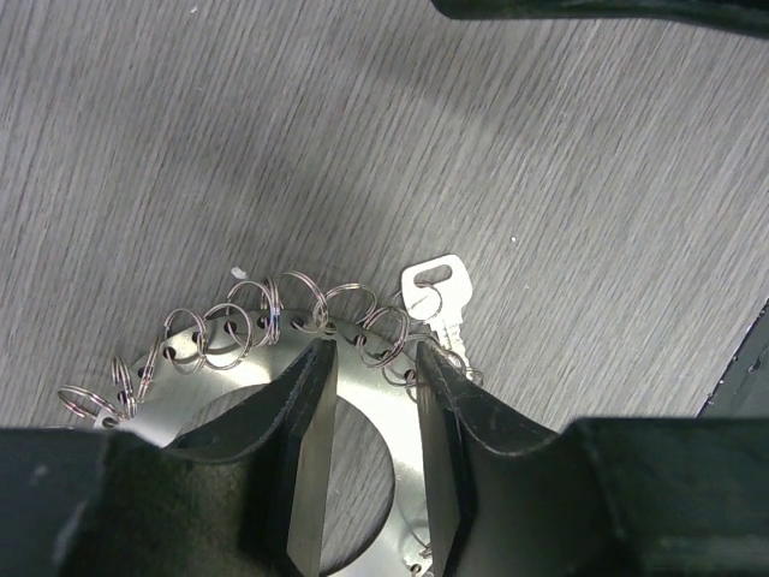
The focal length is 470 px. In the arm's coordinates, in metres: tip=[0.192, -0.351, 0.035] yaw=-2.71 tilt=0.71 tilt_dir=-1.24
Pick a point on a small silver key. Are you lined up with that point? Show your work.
Small silver key: pixel (436, 292)
Spot straight below the gripper: (370, 332)
Gap right in the image ≈ 0.023 m
Gap up in the image ≈ 0.014 m
Image right, in the arm's axes = (cos(yaw), sin(yaw)) = (cos(-2.71), sin(-2.71)) = (-0.908, -0.418)
Image up, in the arm's axes = (-sin(yaw), cos(yaw)) = (0.418, -0.908)
Move = gap right × image right + gap up × image up = 0.023 × (-0.908, -0.418) + 0.014 × (0.418, -0.908) = (-0.015, -0.022) m
Target = tip + move = (0.192, -0.351) + (-0.015, -0.022) = (0.177, -0.373) m
Length of the move = √((-0.015)² + (-0.022)²) = 0.027 m
Lined up (within 0.02 m)? 0.027 ≥ 0.02, so no
